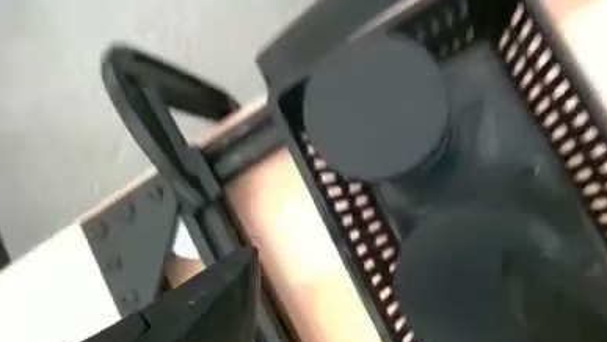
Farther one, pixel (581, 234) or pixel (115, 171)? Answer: pixel (115, 171)
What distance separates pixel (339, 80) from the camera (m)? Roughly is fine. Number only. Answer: 0.16
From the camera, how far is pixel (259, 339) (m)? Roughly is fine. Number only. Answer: 0.26
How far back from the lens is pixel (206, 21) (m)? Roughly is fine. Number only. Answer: 1.28
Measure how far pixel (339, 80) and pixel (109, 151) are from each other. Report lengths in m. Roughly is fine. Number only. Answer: 1.30
